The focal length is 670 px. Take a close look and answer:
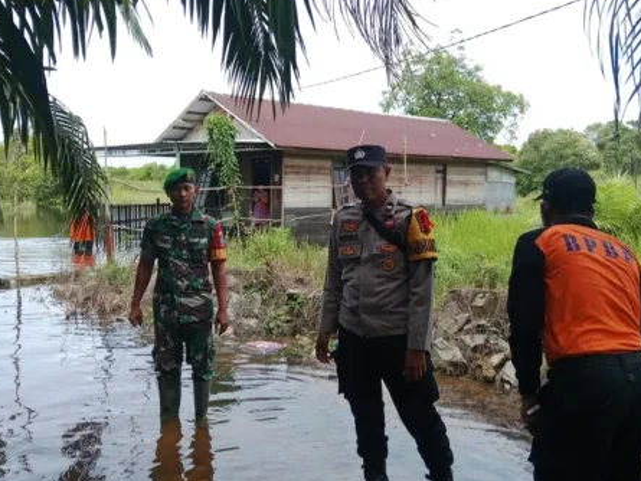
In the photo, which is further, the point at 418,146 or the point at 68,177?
the point at 418,146

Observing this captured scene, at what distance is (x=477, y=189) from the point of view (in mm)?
20963

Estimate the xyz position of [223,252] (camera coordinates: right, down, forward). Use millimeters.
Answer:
(-685, 86, 4752)

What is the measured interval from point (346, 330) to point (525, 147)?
121 feet

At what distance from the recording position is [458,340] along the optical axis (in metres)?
6.63

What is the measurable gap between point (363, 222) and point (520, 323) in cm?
105

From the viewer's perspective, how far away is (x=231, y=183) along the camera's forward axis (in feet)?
45.8

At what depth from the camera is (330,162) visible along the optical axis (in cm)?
1650

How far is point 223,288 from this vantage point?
4.82 m

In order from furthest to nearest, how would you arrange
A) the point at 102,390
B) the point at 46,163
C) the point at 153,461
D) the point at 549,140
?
1. the point at 549,140
2. the point at 102,390
3. the point at 153,461
4. the point at 46,163

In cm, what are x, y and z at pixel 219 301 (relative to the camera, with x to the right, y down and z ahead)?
(-73, 44, 489)

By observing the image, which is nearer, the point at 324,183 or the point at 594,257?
the point at 594,257

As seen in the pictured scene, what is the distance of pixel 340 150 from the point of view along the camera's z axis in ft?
52.4

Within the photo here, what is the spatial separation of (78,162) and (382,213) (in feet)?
7.31

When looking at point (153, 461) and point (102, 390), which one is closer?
point (153, 461)

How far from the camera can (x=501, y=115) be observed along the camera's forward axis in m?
36.8

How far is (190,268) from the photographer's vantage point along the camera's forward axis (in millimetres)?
4590

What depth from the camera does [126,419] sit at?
516cm

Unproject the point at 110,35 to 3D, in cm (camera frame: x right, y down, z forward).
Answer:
(-96, -93, 302)

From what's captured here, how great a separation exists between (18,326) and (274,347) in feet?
12.5

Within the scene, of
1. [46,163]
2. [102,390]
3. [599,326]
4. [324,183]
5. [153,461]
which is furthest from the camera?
[324,183]

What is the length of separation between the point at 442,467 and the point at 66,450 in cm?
261

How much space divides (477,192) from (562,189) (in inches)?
738
